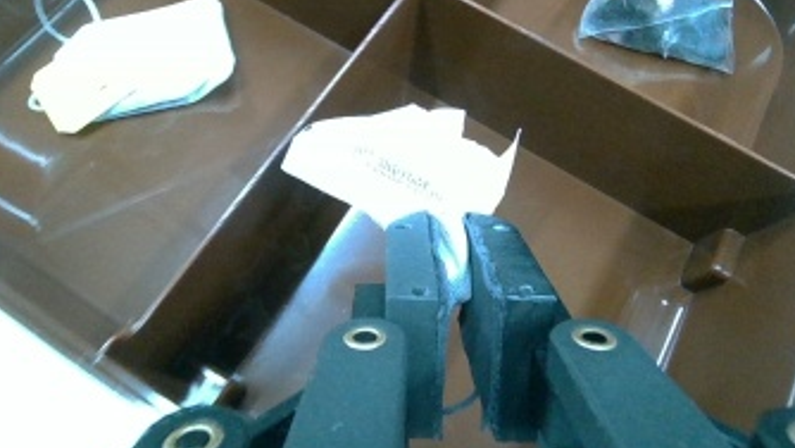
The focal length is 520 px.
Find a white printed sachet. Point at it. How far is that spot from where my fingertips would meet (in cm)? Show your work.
Where the fingertips would meet: pixel (449, 258), depth ≈ 11.2 cm
White printed sachet: pixel (141, 63), depth ≈ 17.3 cm
Ahead = object depth - fingertip depth = 17.3 - 11.2 = 6.1 cm
Right of the fingertips ≈ -9.8 cm
Down from the fingertips ≈ -6.2 cm
Straight-line distance = sqrt(ahead^2 + right^2 + down^2) = sqrt(6.1^2 + (-9.8)^2 + (-6.2)^2) = 13.1 cm
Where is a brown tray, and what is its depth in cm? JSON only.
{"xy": [136, 234], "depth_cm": 16.2}
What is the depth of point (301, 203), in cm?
15.3
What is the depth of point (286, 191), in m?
0.139
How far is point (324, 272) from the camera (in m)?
0.163
